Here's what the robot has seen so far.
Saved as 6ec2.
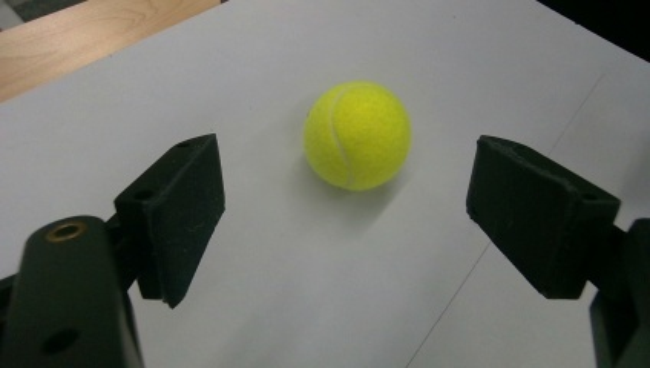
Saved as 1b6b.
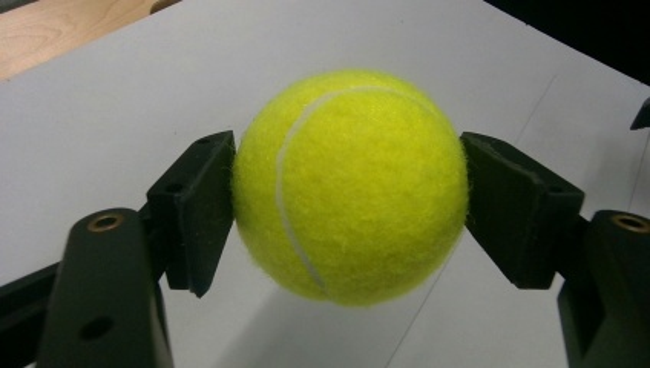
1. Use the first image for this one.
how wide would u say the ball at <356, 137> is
Around 6.1 cm, I'd say.
